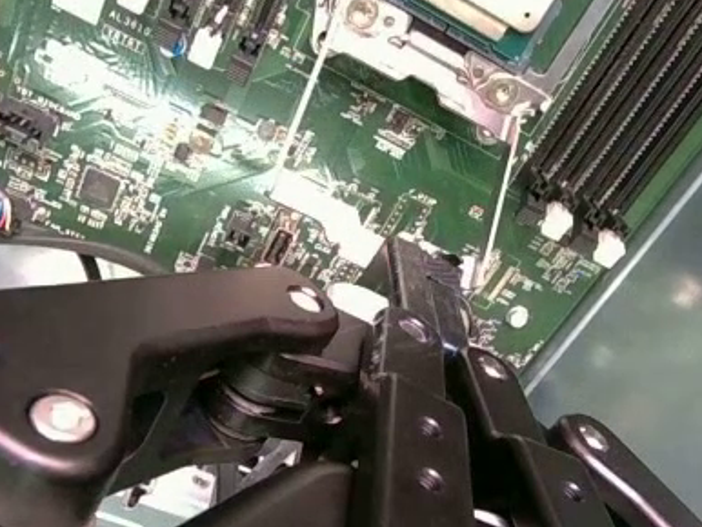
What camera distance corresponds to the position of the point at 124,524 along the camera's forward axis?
0.19m

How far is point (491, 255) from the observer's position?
0.24 meters

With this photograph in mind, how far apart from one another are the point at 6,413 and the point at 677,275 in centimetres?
19.9

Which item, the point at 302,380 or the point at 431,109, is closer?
the point at 302,380

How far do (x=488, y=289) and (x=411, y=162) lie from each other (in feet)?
0.18

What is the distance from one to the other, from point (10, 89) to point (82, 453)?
7.24 inches

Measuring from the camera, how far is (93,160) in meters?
0.23

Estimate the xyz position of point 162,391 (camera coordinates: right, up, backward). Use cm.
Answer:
(-2.5, -1.7, -9.4)

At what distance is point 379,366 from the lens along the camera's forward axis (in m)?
0.11

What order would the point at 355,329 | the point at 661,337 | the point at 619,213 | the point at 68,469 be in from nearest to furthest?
the point at 68,469, the point at 355,329, the point at 661,337, the point at 619,213

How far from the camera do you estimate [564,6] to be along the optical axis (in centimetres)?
20.8

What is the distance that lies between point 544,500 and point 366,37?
14.9 cm

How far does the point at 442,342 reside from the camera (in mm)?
130

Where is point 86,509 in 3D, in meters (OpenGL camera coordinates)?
(-0.026, -0.024, -0.069)

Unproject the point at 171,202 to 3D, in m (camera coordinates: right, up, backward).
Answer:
(-0.058, 0.019, -0.235)

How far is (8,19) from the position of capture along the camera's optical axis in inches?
8.23

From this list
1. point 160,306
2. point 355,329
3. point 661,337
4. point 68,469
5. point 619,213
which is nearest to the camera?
point 68,469

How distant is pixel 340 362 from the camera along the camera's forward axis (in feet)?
0.38

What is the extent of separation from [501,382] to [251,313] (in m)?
0.05

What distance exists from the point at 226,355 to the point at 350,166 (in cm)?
13.9

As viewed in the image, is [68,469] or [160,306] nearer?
[68,469]

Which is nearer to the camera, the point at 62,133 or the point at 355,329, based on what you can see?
the point at 355,329

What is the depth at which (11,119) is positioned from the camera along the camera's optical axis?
215mm
